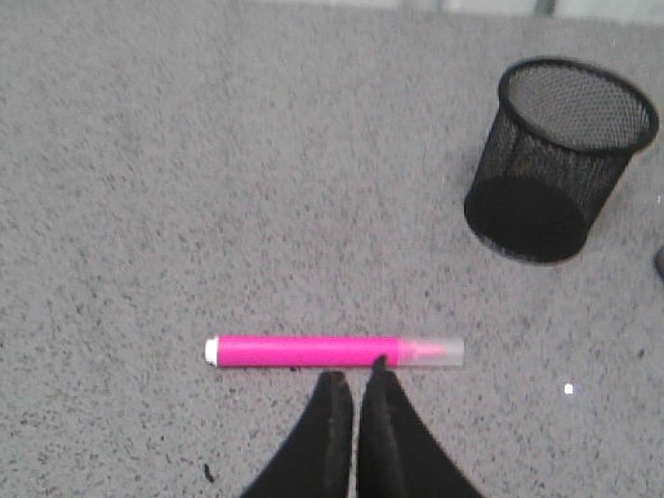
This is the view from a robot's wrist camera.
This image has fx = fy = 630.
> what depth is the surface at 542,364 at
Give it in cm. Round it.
Estimated at 35 centimeters.
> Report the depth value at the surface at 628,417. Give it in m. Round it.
It's 0.33 meters away.
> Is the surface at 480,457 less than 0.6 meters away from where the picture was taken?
Yep.
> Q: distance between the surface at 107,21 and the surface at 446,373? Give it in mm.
Approximately 404 millimeters.
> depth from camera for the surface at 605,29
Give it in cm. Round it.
I'd say 62 centimeters.
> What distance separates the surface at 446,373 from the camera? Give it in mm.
That's 339 millimeters.
